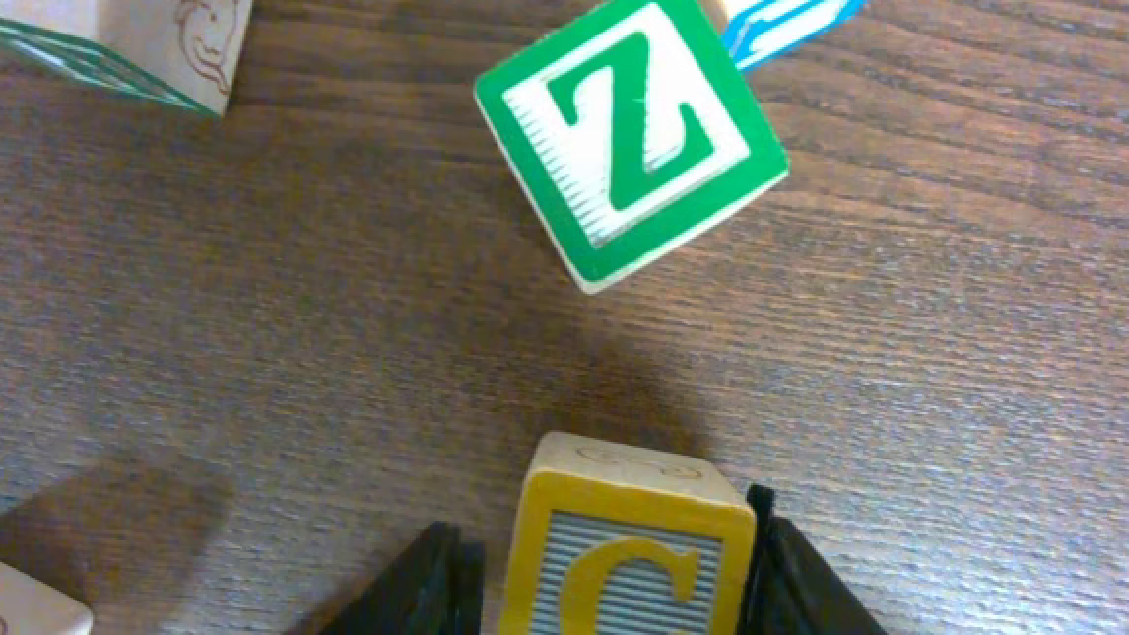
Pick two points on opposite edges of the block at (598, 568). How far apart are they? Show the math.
Physical size ≈ 2.8 cm
Opposite edges: (512, 554), (741, 592)
Size in pixels = √((741 − 512)² + (592 − 554)²) = 232 px
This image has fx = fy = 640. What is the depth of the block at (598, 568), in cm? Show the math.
Distance = focal length × physical size / size in pixels = 640 × 2.8 / 232 = 7.7 cm
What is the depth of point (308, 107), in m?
0.11
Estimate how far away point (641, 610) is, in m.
0.07
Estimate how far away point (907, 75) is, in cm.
11.0
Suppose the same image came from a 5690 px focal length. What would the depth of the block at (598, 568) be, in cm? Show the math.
Distance = focal length × physical size / size in pixels = 5690 × 2.8 / 232 = 68.7 cm
